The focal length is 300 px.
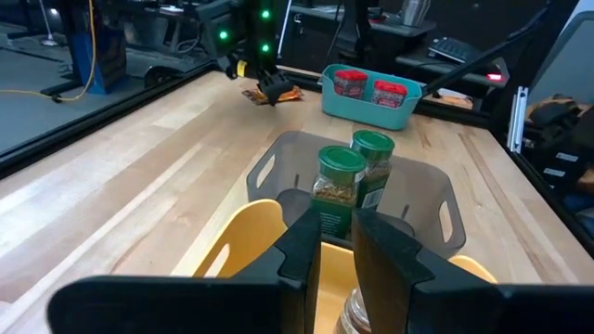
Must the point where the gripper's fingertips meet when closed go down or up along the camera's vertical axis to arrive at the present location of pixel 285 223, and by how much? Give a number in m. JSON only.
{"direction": "down", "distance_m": 0.028}

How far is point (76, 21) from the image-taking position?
228.9 cm

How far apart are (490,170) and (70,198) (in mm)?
647

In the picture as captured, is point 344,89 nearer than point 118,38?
Yes

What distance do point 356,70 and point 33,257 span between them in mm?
620

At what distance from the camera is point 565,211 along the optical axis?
0.47 meters

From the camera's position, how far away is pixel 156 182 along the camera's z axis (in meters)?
0.38

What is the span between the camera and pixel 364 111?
0.62 meters

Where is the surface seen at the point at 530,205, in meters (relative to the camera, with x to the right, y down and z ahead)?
(0.365, 0.056, 0.469)

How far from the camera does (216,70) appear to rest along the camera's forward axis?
0.79 m

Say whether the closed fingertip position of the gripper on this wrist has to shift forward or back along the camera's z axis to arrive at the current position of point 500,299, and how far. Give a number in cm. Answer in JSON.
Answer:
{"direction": "back", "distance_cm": 7.4}

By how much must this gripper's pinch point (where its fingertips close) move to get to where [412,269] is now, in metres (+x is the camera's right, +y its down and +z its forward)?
(0.013, 0.002, -0.048)

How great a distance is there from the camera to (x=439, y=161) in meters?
0.55

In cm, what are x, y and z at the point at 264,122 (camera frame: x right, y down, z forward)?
(-6.6, -9.0, 56.9)

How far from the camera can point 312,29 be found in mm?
1100

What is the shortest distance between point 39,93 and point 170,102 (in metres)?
2.66

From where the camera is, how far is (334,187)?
0.27 m

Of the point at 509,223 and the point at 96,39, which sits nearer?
the point at 509,223

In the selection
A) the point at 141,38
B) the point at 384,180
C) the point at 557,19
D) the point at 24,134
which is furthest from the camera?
the point at 141,38

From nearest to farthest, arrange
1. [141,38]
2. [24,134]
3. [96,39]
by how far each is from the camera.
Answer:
[24,134]
[96,39]
[141,38]

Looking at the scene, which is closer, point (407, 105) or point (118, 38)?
point (407, 105)

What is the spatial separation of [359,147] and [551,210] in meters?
0.39

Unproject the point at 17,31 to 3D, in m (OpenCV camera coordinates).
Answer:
(-3.080, -1.518, 3.252)

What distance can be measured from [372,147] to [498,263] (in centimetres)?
21.4

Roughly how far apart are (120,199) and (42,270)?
10.2cm

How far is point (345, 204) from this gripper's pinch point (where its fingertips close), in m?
0.17

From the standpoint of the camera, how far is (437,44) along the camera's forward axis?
109.6 cm
